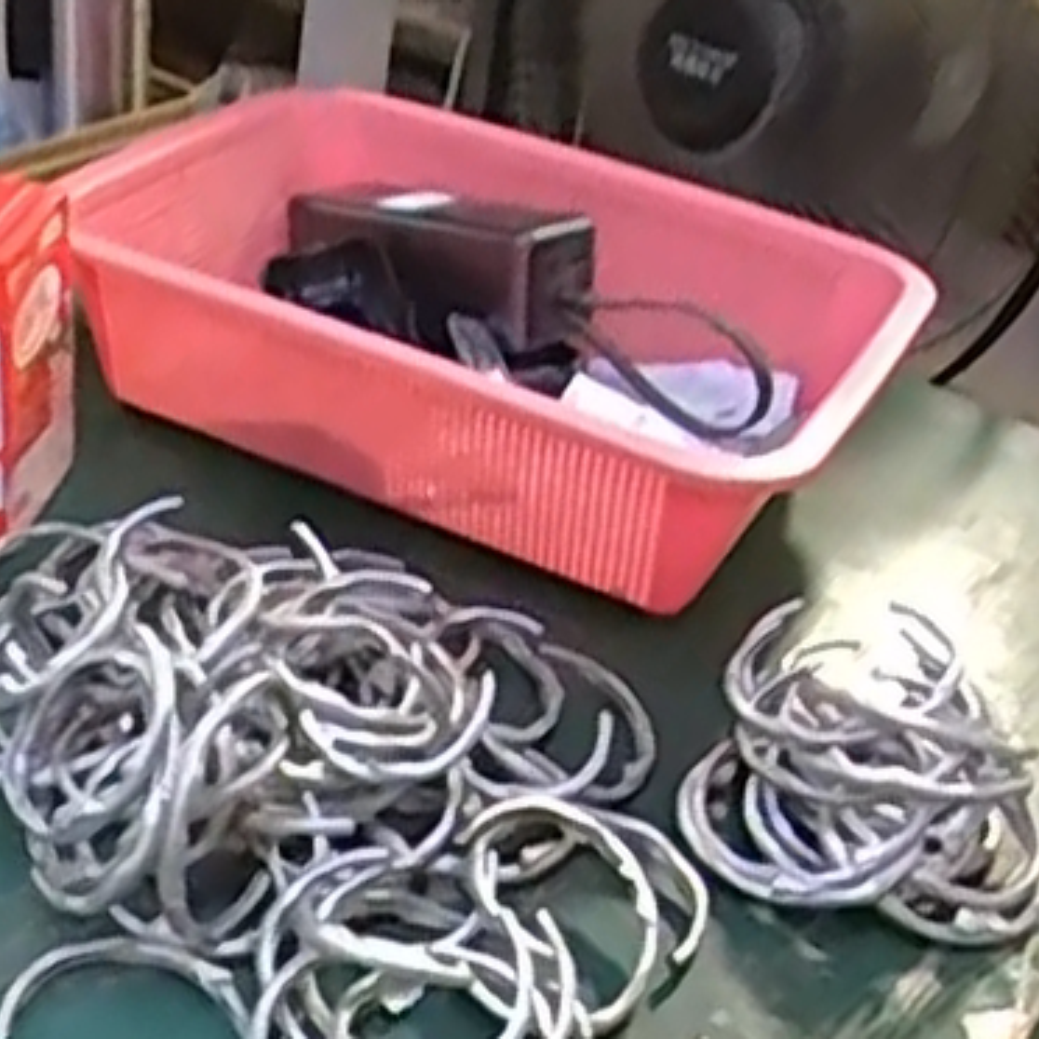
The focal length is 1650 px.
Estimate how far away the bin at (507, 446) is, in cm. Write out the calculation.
Endpoints: (60, 179), (826, 464)
Real size ≈ 31.6 cm
Size in pixels = √((826 - 60)² + (464 - 179)²) = 817 px
Depth = focal length × real size / size in pixels = 1650 × 31.6 / 817 = 63.8 cm
